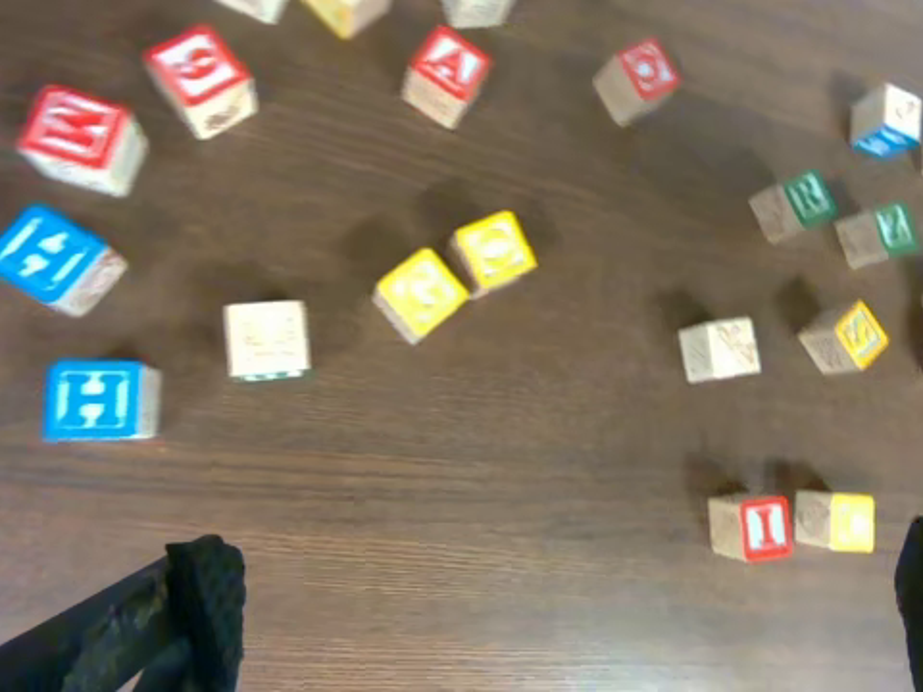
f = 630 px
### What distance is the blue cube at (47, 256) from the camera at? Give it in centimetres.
24.1 centimetres.

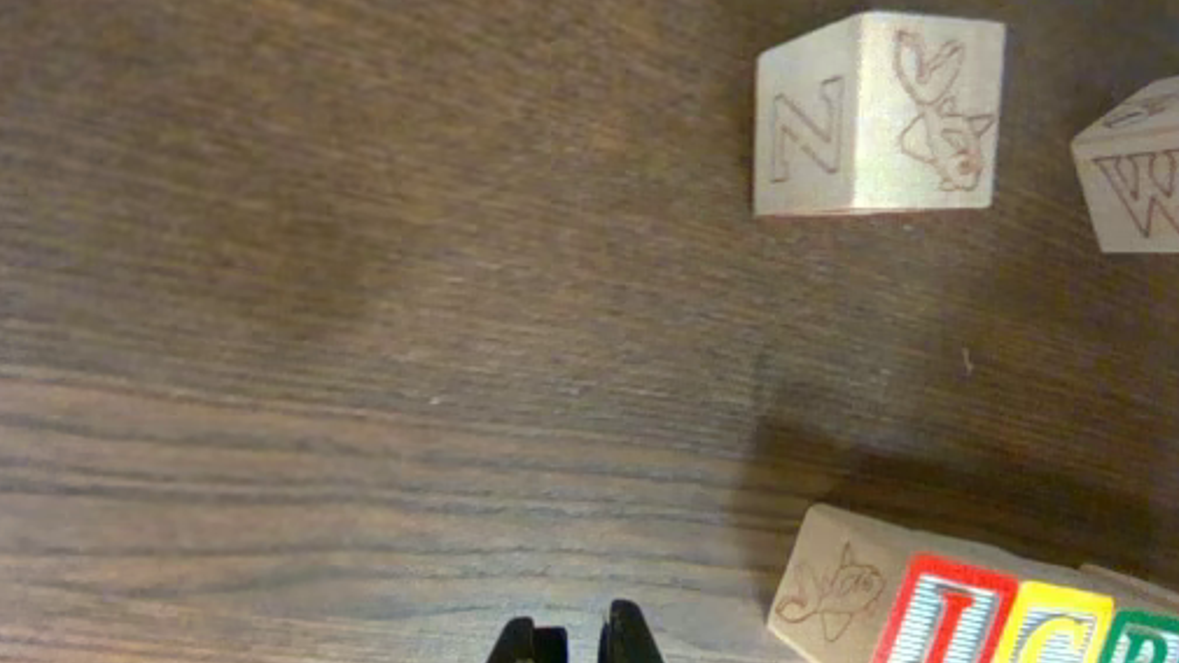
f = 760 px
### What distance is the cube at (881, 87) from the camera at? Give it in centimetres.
11.9 centimetres.

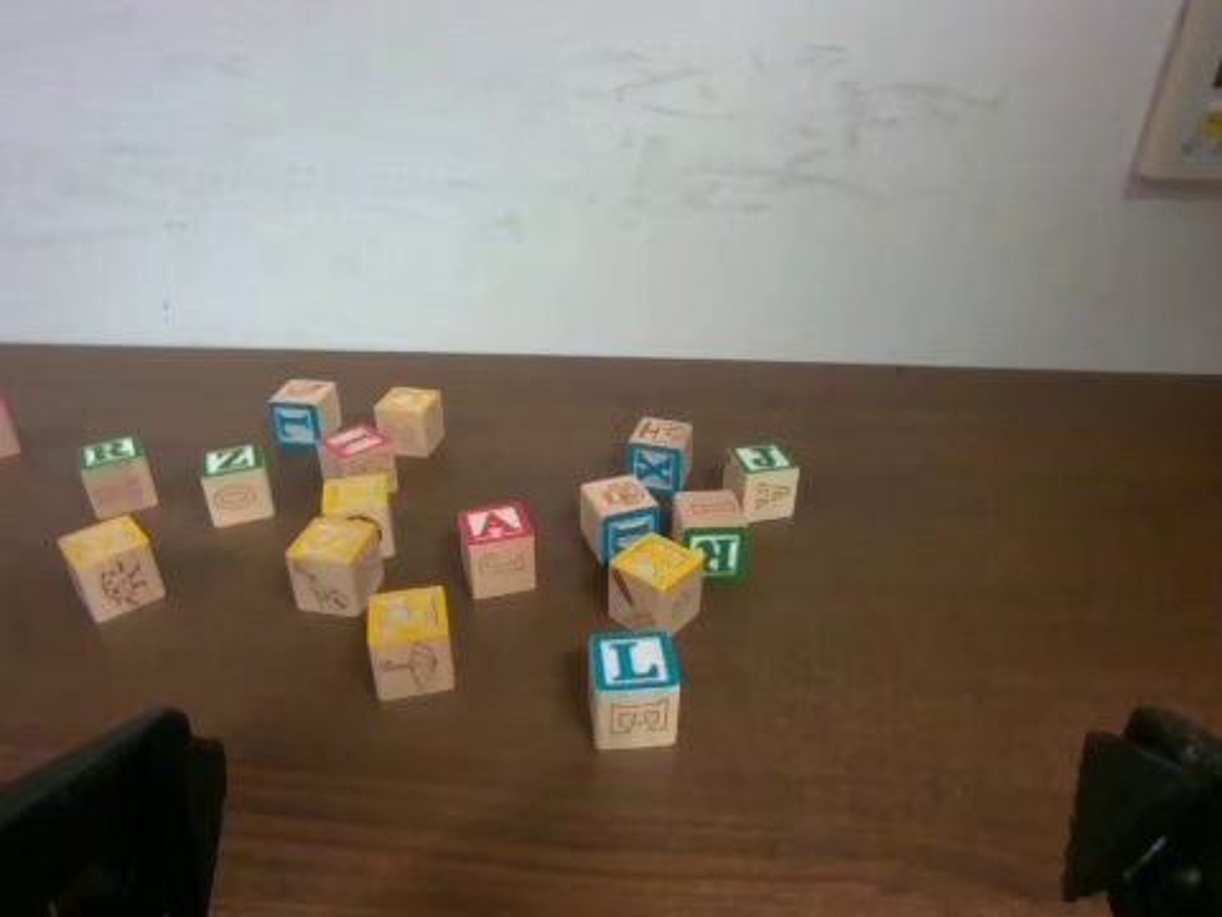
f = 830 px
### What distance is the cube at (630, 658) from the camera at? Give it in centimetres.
30.2 centimetres.

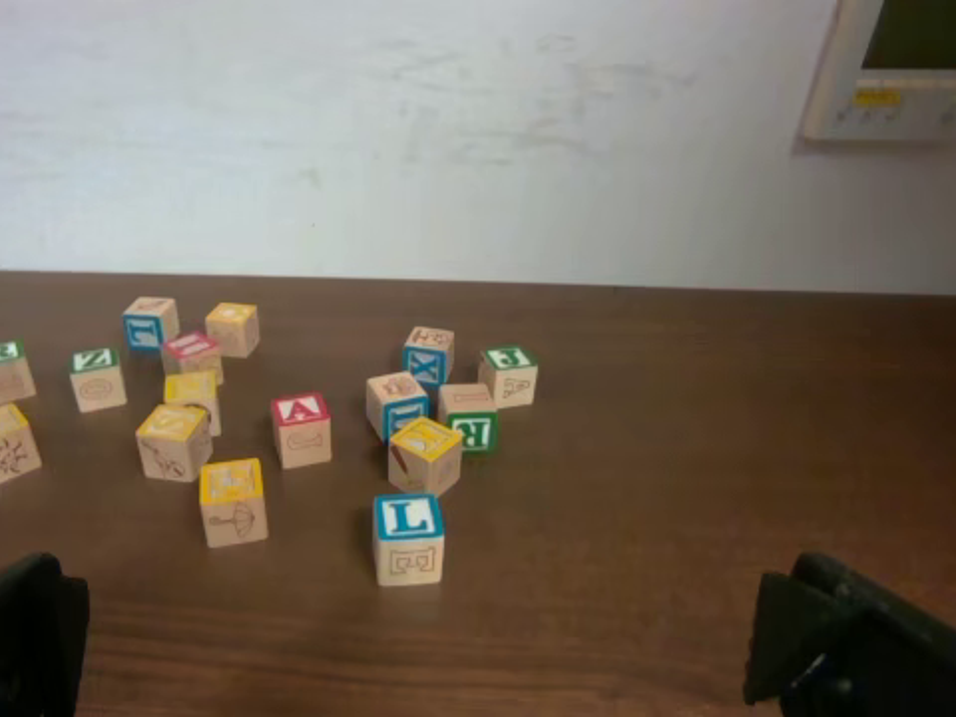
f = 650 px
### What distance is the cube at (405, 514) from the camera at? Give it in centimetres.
30.2 centimetres.

